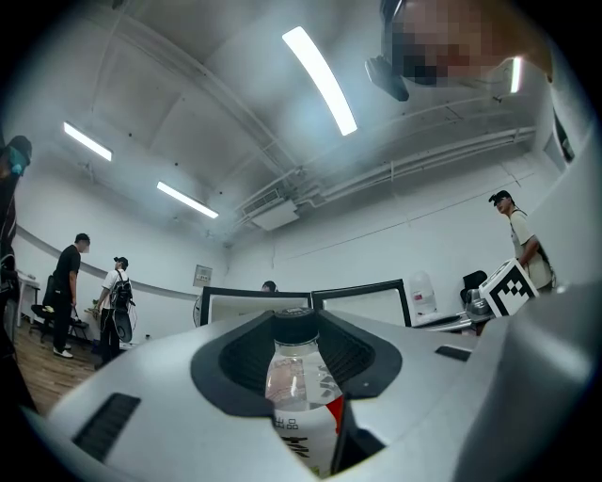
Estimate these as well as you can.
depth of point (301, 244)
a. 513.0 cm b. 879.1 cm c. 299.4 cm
c

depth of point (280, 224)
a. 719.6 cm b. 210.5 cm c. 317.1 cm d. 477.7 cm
c

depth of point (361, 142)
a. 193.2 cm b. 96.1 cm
a

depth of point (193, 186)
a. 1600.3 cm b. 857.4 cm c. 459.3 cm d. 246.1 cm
d

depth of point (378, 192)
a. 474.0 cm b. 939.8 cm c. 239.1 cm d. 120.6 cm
c

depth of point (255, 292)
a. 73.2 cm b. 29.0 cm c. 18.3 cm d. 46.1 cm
d

